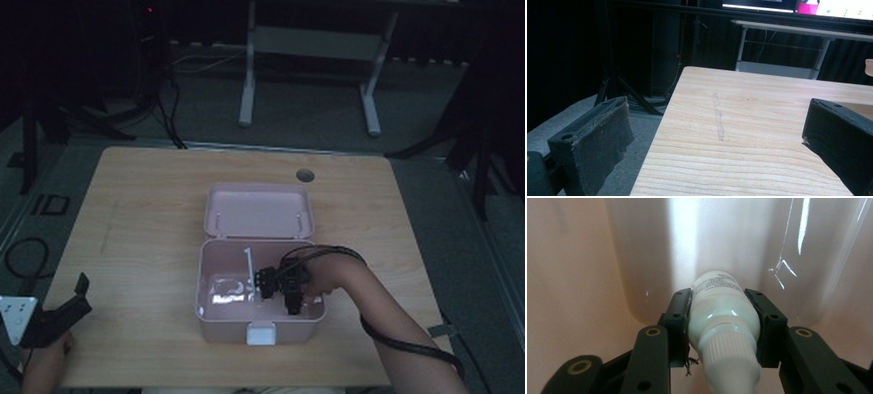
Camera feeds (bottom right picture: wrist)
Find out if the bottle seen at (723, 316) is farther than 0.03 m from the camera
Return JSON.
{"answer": true}
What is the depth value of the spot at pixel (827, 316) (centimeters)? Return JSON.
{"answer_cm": 12.5}
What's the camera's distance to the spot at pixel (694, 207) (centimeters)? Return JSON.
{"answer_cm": 9.9}
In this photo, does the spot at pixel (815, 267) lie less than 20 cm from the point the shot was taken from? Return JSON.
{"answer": true}
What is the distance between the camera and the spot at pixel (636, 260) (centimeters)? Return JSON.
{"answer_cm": 11.7}
